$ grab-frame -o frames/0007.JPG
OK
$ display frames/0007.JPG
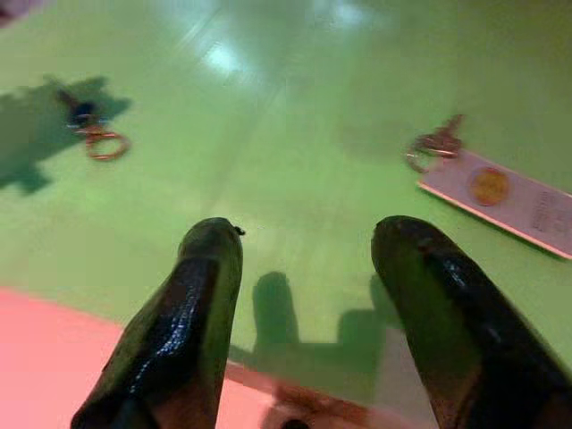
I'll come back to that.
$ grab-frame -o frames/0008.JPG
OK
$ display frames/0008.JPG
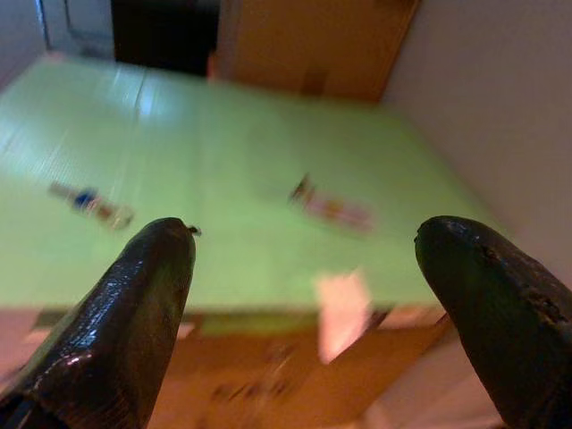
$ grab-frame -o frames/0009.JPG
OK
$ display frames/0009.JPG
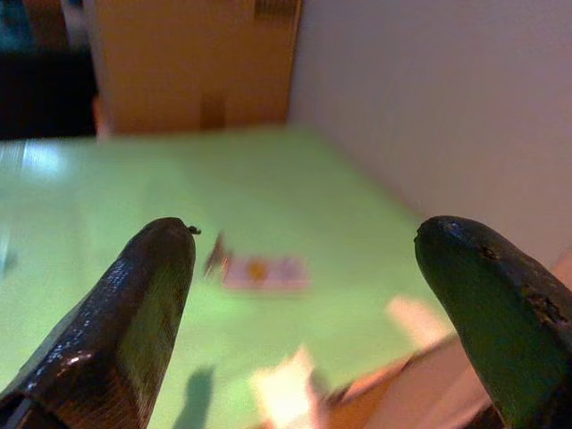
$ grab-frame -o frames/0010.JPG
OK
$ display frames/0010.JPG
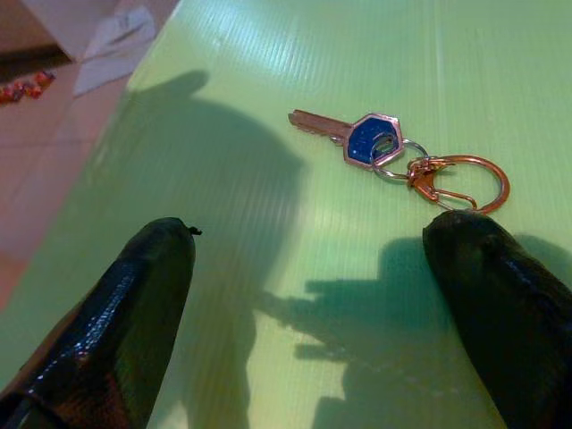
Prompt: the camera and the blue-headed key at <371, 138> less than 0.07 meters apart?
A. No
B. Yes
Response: A

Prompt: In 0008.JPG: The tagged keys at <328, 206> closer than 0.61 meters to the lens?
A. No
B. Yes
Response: B

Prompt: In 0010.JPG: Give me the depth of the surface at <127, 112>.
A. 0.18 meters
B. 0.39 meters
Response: A

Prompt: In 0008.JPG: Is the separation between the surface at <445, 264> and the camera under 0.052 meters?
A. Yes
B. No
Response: B

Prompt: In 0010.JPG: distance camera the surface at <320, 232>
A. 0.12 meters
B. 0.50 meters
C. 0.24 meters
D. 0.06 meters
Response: A

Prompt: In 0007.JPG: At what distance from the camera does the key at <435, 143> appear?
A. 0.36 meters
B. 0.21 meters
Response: B

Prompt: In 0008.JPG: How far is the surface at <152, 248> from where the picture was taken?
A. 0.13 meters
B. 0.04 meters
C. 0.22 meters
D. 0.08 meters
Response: D

